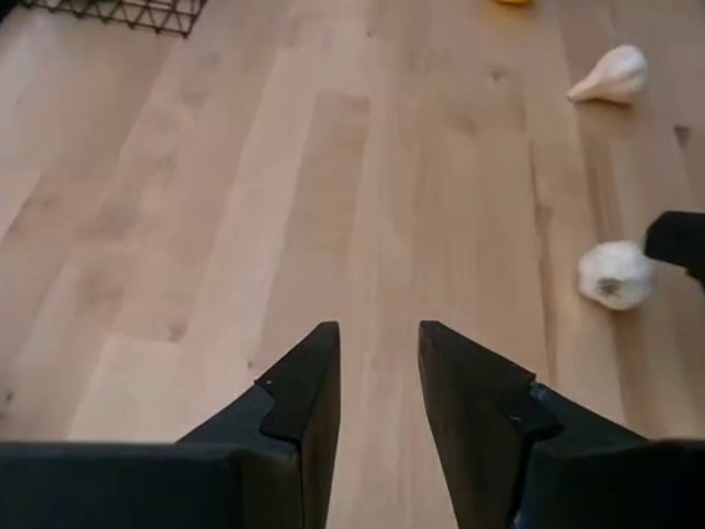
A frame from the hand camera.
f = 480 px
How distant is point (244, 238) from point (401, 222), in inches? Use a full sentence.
From point (401, 222) to point (244, 238) it is 4.6 in.
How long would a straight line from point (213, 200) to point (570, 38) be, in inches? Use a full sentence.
Point (570, 38) lies at a distance from point (213, 200) of about 16.3 in.
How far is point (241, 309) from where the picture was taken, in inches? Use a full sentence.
Point (241, 309) has a depth from the camera of 12.2 in.
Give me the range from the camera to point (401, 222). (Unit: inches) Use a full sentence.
From the viewpoint of this photo, point (401, 222) is 14.2 in away.
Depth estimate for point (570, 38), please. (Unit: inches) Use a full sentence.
The estimated depth of point (570, 38) from the camera is 20.0 in.
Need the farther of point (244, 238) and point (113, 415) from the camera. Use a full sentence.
Of point (244, 238) and point (113, 415), the one with the larger depth is point (244, 238).
